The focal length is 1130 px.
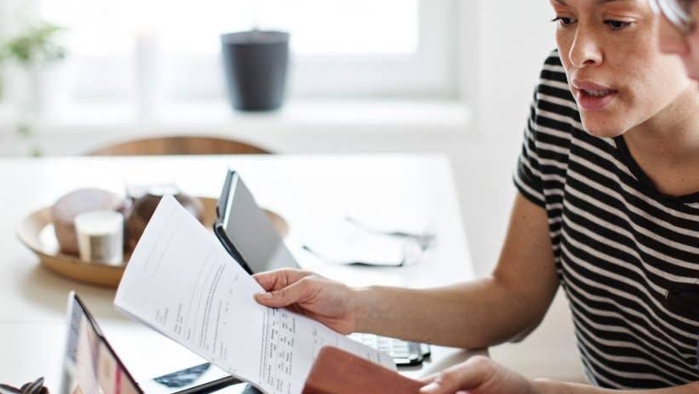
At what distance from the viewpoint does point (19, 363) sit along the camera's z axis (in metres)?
1.38

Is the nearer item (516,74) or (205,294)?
(205,294)

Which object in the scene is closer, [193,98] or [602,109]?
[602,109]

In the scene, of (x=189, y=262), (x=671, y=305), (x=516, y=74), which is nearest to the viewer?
(x=189, y=262)

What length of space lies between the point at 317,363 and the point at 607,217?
0.60 meters

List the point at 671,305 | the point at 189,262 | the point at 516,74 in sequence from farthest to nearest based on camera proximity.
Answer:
the point at 516,74, the point at 671,305, the point at 189,262

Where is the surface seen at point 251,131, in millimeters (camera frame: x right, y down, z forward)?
(-248, -167, 2887)

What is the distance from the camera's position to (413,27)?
3.10 metres

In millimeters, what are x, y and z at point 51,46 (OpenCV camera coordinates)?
(-749, -378, 2868)

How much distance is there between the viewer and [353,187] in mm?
2151

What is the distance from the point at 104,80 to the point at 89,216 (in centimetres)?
148

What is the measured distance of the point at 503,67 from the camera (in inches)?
110

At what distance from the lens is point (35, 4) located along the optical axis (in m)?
3.00

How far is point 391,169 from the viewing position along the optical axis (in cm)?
228

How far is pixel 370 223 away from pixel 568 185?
0.48m

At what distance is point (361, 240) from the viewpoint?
6.02 ft

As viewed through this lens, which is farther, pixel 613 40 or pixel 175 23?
pixel 175 23

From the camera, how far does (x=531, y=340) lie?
293 centimetres

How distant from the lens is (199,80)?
312cm

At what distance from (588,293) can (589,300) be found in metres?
0.01

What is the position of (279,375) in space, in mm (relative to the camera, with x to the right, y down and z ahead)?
(-70, 178, 1139)

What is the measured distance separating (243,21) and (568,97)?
67.6 inches

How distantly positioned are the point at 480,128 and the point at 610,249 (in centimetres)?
140
